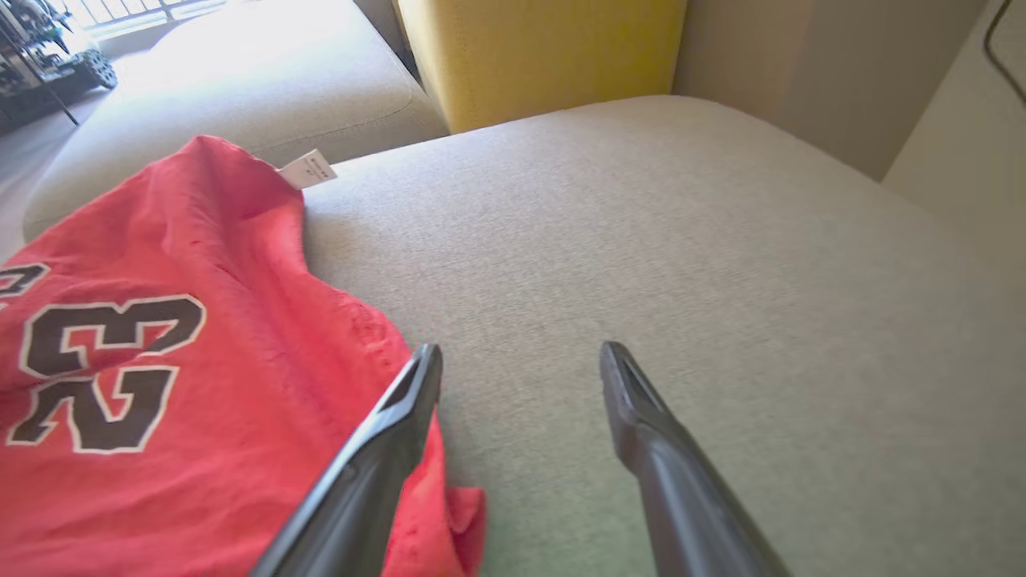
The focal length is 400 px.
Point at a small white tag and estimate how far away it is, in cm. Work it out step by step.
Position in the image: (306, 169)
Edge pixels: (288, 183), (327, 162)
Apparent span = √((327 − 288)² + (183 − 162)²) = 44 px
Physical span ≈ 3.0 cm
Distance from the camera = focal length × physical span ÷ apparent span = 400 × 3.0 ÷ 44 = 27.3 cm
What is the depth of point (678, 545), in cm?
6.0
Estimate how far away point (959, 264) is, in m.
0.221
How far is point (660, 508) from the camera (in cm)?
6.7
